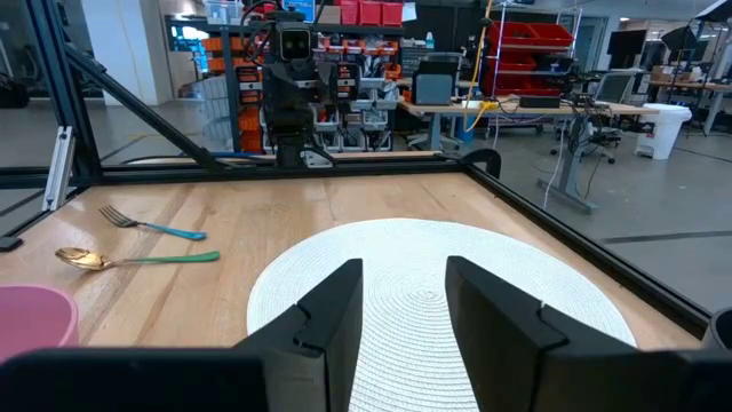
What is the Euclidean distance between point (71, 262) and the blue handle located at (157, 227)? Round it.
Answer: Approximately 13 centimeters.
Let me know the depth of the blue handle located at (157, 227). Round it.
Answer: Approximately 52 centimeters.
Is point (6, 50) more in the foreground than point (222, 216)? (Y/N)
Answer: N.
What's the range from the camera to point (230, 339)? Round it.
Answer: Approximately 32 centimeters.
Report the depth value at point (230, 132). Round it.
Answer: Approximately 266 centimeters.
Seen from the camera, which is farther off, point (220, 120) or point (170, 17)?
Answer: Point (170, 17).
